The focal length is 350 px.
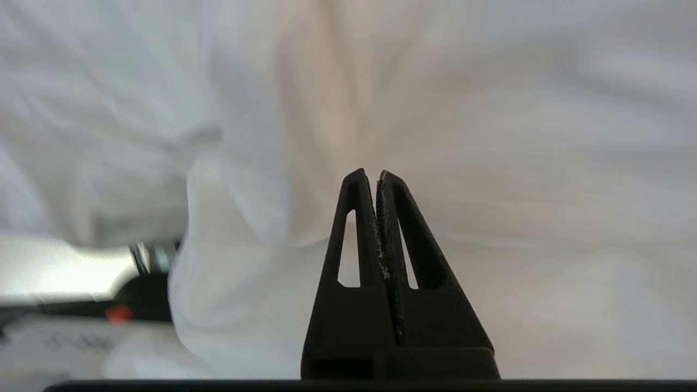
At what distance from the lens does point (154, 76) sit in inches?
8.08

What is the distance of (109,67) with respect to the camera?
0.21 metres

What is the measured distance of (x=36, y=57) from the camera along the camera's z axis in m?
0.22

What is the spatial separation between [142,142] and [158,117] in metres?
0.03

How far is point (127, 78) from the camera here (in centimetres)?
21.3

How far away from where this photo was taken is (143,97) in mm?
218

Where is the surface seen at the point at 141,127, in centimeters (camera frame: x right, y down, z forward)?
(-13.9, -4.7, 23.3)

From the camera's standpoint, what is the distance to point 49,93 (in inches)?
9.41

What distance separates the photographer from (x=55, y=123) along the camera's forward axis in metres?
0.25

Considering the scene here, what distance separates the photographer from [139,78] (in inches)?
8.26

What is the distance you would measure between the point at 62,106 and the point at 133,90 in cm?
7.1

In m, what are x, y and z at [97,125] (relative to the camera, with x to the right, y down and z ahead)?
(-0.175, -0.050, 0.242)
